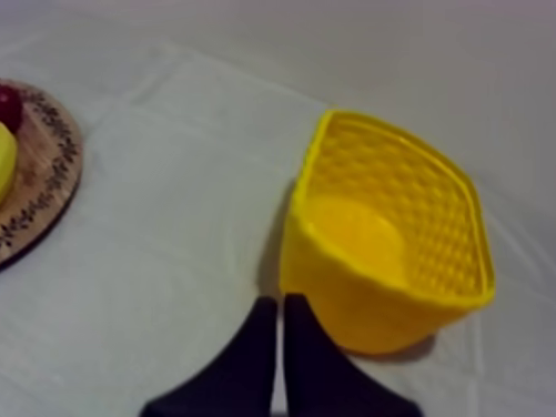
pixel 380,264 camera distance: 43.8 centimeters
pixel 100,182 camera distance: 40.0 centimeters
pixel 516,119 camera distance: 57.8 centimeters
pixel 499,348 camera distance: 40.7 centimeters
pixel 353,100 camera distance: 62.5 centimeters
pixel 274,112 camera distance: 58.1 centimeters
